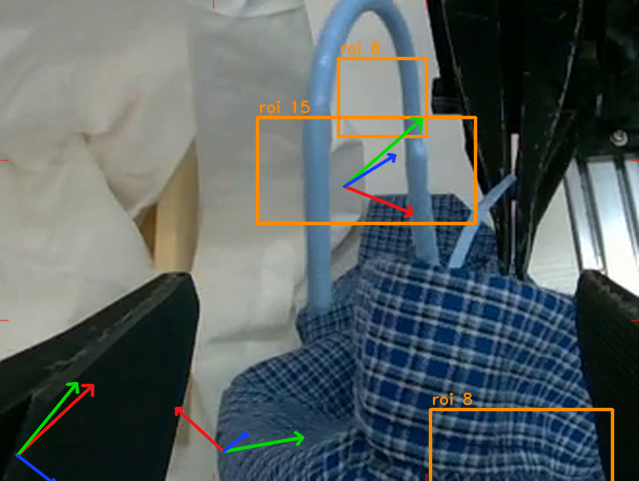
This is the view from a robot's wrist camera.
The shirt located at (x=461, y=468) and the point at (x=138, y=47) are 45 centimetres apart.
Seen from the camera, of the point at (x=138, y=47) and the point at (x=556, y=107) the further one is the point at (x=138, y=47).
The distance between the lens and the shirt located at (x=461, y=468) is 18 centimetres.
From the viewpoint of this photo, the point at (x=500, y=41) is 29 centimetres away.
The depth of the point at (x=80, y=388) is 10 centimetres.
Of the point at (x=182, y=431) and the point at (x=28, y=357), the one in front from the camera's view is the point at (x=28, y=357).
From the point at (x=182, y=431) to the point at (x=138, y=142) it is 22 centimetres.
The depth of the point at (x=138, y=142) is 59 centimetres.
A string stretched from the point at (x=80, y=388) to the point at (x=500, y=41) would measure 23 centimetres.
